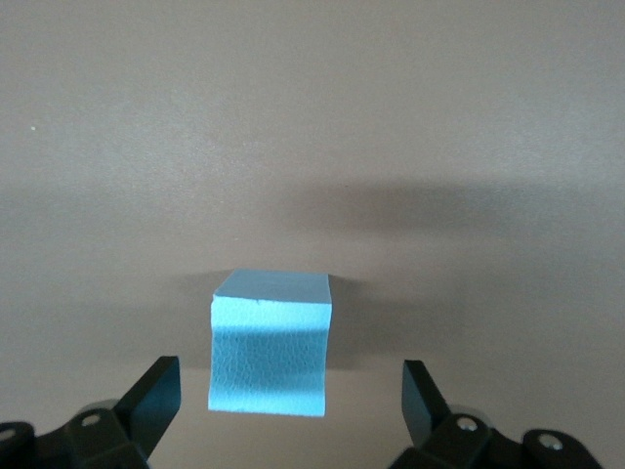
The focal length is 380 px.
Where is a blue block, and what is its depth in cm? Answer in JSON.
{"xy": [270, 317], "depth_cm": 16.9}
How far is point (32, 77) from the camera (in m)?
0.22
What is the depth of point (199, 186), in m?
0.23
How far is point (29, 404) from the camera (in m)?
0.24
